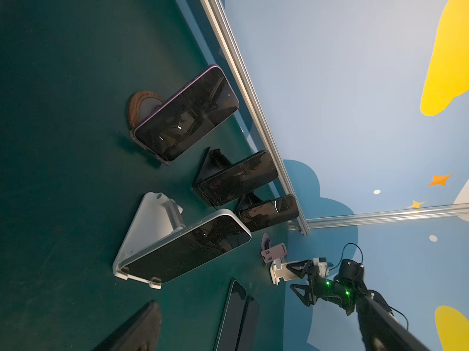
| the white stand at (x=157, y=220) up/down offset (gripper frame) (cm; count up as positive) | -7.9 |
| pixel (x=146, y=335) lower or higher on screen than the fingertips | lower |
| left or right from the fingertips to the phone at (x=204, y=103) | left |
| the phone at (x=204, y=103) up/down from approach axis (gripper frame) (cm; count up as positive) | +6.3 |
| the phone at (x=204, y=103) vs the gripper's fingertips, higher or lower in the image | higher |
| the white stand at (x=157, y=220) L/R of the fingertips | left |
